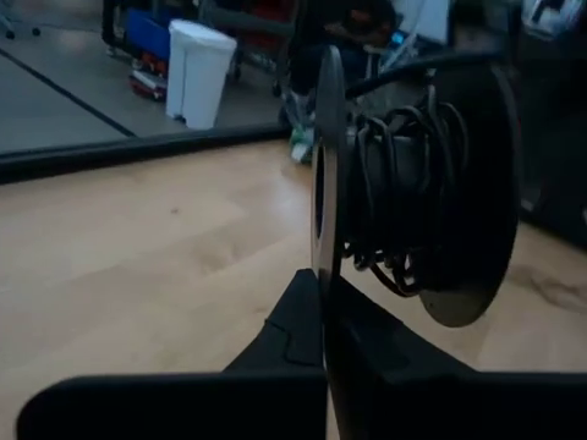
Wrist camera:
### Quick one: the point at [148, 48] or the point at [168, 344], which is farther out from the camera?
the point at [148, 48]

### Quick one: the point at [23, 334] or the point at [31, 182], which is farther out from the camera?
the point at [31, 182]

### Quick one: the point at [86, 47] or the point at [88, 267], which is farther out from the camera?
the point at [86, 47]

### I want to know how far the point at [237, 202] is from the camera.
375 mm

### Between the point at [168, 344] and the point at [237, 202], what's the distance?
181 mm

